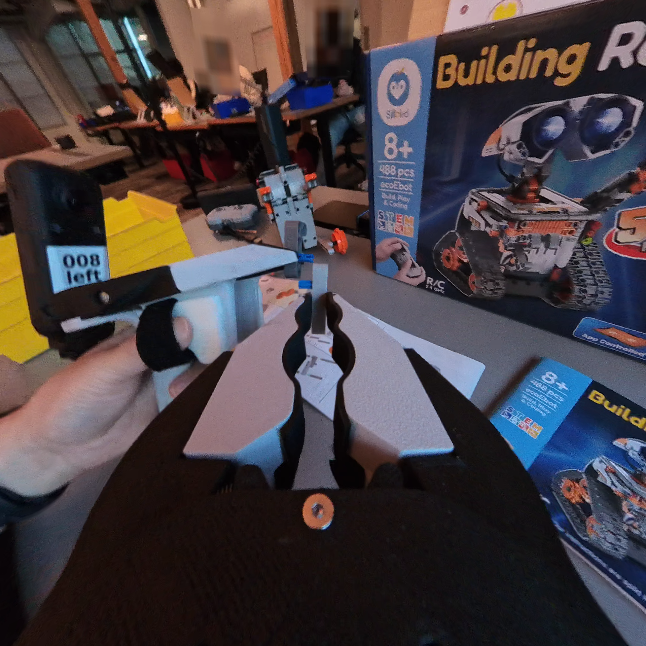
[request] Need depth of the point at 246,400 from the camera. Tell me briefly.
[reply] About 77mm from the camera.
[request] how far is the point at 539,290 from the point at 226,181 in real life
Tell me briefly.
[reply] Around 3909mm, point to point.
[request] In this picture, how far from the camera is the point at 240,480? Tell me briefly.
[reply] It's about 58mm away.
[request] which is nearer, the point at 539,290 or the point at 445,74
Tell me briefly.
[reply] The point at 445,74 is the nearer one.
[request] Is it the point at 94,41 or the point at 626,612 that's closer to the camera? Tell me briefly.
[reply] Should be the point at 626,612.
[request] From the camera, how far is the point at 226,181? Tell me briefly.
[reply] The depth is 3433mm.
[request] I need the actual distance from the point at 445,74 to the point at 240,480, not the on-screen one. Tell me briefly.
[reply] That's roughly 283mm.
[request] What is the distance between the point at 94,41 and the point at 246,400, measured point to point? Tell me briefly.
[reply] ~8048mm
